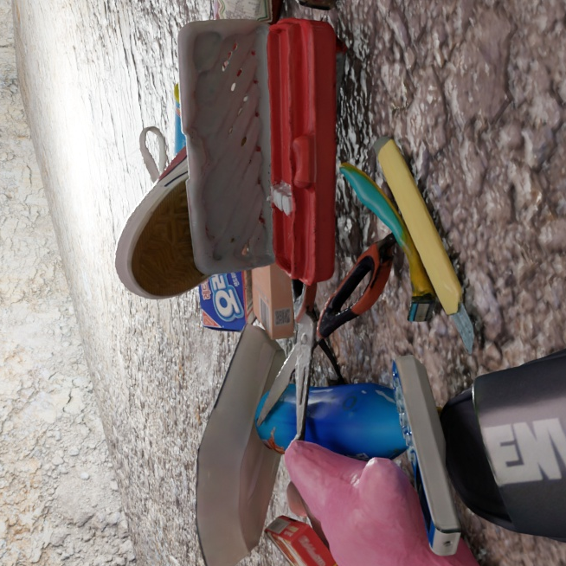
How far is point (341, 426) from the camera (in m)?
0.615
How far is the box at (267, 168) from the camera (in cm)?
61.3
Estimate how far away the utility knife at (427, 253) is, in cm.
54.6
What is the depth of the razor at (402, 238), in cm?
57.4
